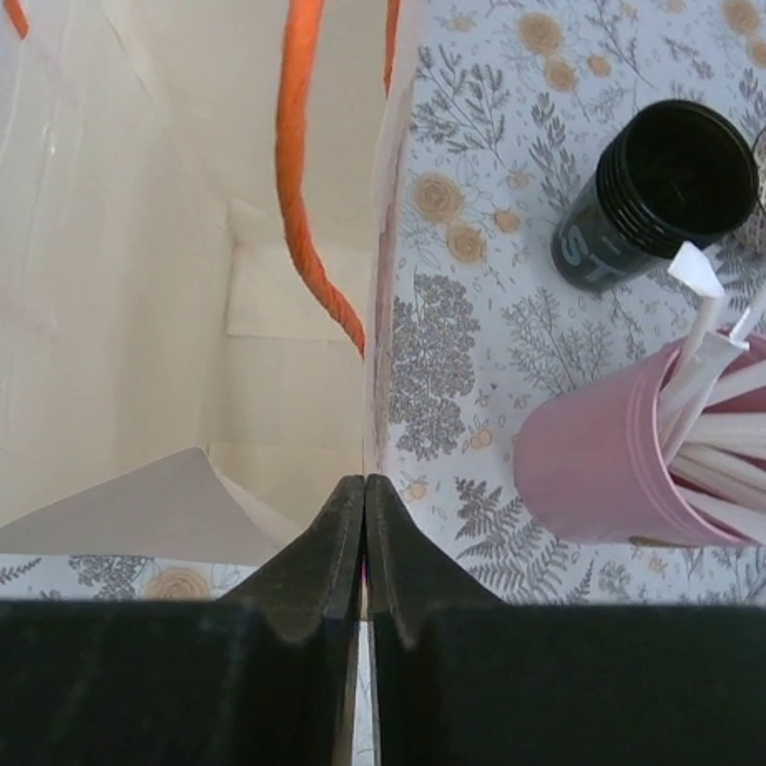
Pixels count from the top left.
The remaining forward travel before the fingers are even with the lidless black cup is 30.9 cm.
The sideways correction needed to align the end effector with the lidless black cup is 20.1 cm right.
